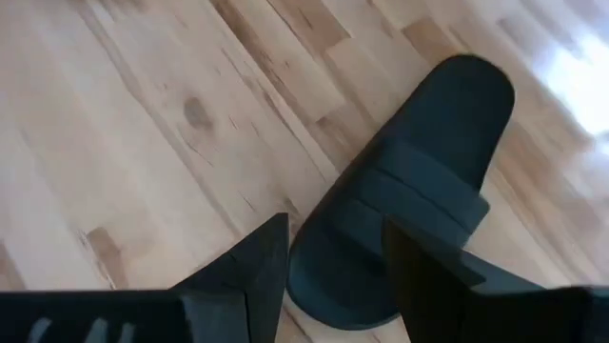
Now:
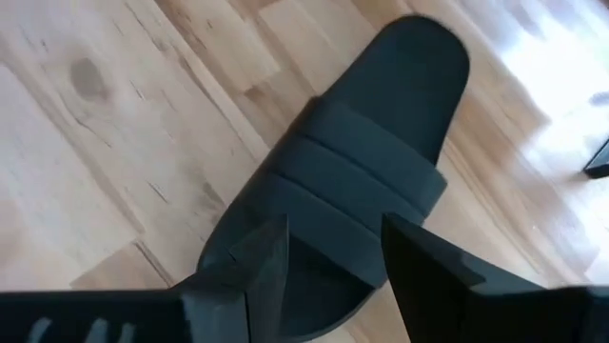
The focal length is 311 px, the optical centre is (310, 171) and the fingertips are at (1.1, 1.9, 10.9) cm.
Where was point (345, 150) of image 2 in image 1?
[402, 176]
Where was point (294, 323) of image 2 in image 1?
[356, 313]
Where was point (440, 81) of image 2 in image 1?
[487, 112]
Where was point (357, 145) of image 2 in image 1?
[412, 172]
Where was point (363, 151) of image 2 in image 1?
[418, 177]
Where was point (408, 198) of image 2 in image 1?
[456, 219]
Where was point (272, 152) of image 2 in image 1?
[342, 176]
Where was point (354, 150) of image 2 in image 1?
[410, 176]
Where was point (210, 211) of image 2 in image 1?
[290, 221]
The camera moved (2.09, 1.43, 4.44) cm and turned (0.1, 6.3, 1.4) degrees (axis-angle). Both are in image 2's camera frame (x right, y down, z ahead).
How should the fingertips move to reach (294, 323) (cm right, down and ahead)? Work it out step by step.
In image 1: (356, 313)
Lens distortion: small
Without the rotation = (356, 313) rotated by (-0.1, -6.3, -1.4) degrees = (325, 311)
Shift in x = 325 - 294 = 31 px
Pixels from centre = 325 - 310 = 15 px
Depth = (focal length * move right - pixels from centre * move ahead) / shift = (311 * 2.09 - 15 * 4.44) / 31 = (649.99 - 66.6) / 31 = 583.39 / 31 = 18.8 cm
Right of the camera = (x - centre x) * depth / focal length = (294 - 310) * 18.8 / 311 = -1.0 cm
Down from the camera = (y - centre y) * depth / focal length = (323 - 171) * 18.8 / 311 = 9.2 cm
Offset = (right, down, depth) - fingertips = (-1.0, 9.2, 18.8) - (1.1, 1.9, 10.9) = (-2.1, 7.3, 7.9) cm
Would closing now pinch that exact spot? no
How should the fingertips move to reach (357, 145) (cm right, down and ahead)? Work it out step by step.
In image 1: (412, 172)
Lens distortion: small
Without the rotation = (412, 172) rotated by (-0.1, -6.3, -1.4) degrees = (375, 170)
Shift in y = 170 - 145 = 25 px
Pixels from centre = 170 - 171 = -1 px
Depth = (focal length * move down - pixels from centre * move ahead) / shift = (311 * 1.43 - (-1) * 4.44) / 25 = (444.73 - (-4.44)) / 25 = 449.17 / 25 = 18.0 cm
Right of the camera = (x - centre x) * depth / focal length = (357 - 310) * 18.0 / 311 = 2.7 cm
Down from the camera = (y - centre y) * depth / focal length = (145 - 171) * 18.0 / 311 = -1.5 cm
Offset = (right, down, depth) - fingertips = (2.7, -1.5, 18.0) - (1.1, 1.9, 10.9) = (1.6, -3.4, 7.1) cm
Would closing now pinch that exact spot? no
